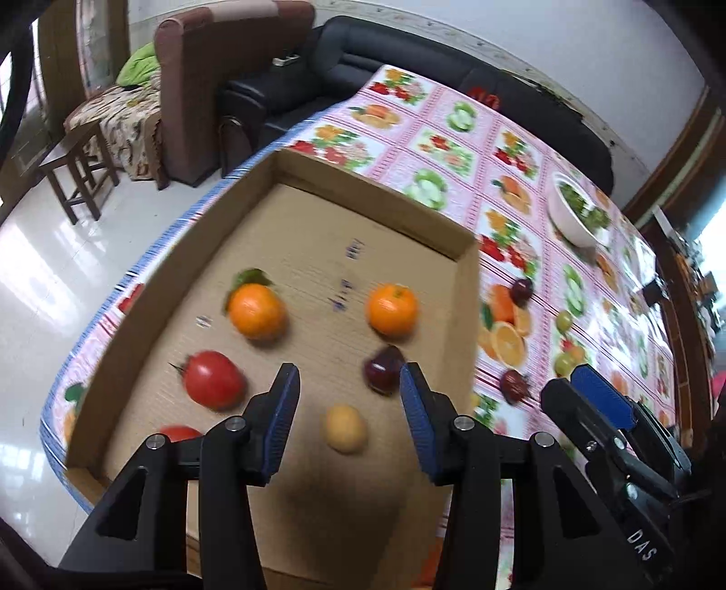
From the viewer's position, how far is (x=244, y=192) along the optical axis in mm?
207

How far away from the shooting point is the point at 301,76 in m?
1.042

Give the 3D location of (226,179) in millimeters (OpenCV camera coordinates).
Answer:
(-128, -123, 252)

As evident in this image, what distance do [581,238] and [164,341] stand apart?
0.515 metres

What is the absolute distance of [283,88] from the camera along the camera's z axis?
954 millimetres

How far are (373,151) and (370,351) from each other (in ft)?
0.836

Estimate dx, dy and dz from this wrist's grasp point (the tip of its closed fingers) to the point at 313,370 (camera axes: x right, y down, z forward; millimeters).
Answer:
(-23, 11, 43)

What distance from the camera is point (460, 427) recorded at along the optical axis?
7.4 centimetres

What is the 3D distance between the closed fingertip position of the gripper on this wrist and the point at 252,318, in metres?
0.062

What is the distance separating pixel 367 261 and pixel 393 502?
182 millimetres

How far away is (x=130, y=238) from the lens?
1033 mm

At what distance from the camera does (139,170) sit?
1141mm

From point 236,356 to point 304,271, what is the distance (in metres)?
0.080

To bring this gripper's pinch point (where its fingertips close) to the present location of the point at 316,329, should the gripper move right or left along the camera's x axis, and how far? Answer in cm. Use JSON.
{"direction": "left", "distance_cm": 2.2}

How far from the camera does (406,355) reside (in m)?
0.196

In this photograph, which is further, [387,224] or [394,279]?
[387,224]

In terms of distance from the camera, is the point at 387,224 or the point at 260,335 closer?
the point at 260,335

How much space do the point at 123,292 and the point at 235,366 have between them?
0.126 meters

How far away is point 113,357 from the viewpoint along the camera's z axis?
117mm

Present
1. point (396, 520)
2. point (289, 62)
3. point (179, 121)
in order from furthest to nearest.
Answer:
point (289, 62), point (179, 121), point (396, 520)

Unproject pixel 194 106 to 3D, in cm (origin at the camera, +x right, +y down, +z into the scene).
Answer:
(-67.0, -82.6, 86.1)

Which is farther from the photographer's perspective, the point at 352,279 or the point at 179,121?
the point at 179,121

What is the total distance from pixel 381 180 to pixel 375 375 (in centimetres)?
22.2

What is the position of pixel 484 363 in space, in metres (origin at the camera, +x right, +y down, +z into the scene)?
(0.115, 0.056, 0.213)

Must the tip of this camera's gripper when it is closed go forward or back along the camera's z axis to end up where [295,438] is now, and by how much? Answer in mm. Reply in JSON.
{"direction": "forward", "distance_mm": 19}

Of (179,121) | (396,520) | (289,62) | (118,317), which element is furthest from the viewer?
(289,62)

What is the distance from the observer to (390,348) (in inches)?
6.75
